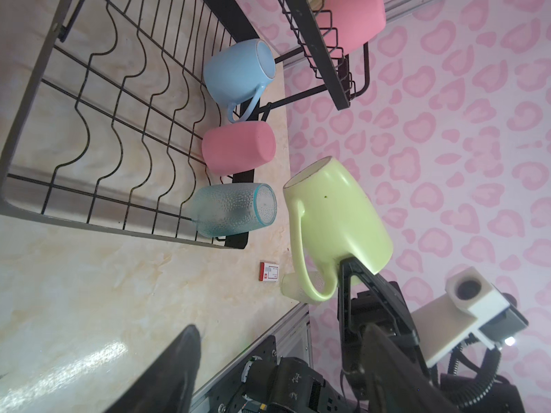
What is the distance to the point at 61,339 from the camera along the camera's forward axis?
0.791 feet

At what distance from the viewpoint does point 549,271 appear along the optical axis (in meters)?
0.47

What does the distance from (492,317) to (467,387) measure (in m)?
0.08

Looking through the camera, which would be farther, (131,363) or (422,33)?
(422,33)

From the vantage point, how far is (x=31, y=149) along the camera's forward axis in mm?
219

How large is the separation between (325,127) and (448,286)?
0.59m

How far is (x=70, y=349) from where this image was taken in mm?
246

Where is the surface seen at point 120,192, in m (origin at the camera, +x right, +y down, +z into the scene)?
(-0.185, -0.016, 0.281)

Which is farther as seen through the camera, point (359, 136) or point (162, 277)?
point (359, 136)

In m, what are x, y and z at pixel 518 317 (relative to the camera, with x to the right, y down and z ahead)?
(0.194, 0.083, 0.179)

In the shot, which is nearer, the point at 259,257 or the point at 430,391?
the point at 430,391

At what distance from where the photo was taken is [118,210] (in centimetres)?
27.8

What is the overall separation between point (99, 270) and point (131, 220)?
6.2cm

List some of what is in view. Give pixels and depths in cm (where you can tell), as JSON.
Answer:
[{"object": "pink tumbler", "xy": [238, 147], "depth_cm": 35.5}, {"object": "pale yellow-green mug", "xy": [336, 221], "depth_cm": 20.6}, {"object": "teal tumbler", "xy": [233, 209], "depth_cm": 32.2}, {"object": "black dish rack", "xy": [11, 143]}, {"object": "light blue mug", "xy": [240, 73], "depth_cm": 37.0}]

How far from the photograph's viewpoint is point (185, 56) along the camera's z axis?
37.5 cm

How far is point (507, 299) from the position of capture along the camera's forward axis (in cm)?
18.4

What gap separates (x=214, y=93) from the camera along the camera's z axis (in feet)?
1.32

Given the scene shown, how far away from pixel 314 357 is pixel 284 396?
43.5 centimetres
